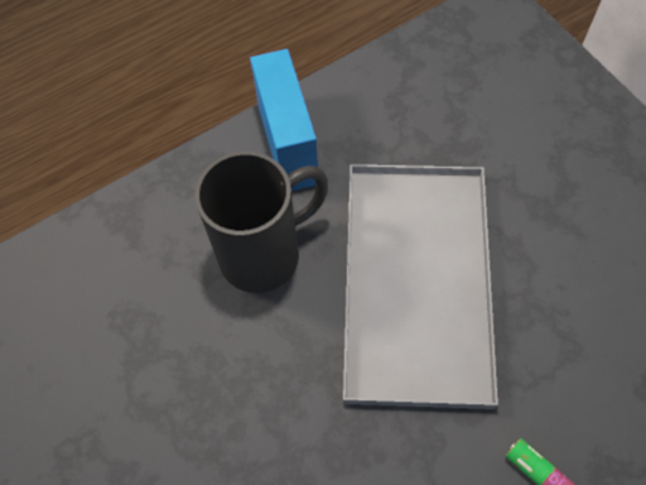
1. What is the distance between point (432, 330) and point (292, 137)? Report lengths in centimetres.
19.5 cm
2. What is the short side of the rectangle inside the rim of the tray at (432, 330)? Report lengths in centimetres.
11.5 cm
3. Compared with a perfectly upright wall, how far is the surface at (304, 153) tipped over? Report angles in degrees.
0 deg
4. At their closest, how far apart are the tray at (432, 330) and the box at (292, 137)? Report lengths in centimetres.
2.8 cm
